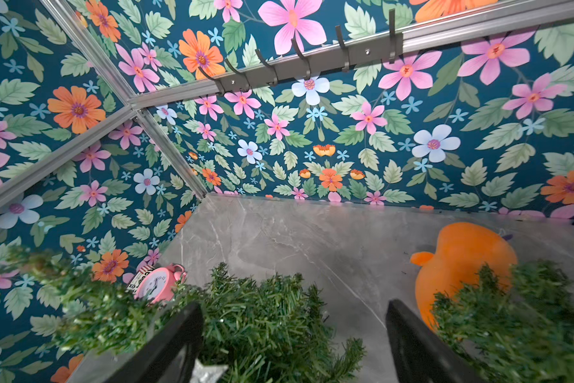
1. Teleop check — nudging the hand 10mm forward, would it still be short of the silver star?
Yes
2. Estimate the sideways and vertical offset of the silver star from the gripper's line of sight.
Left 58mm, down 106mm
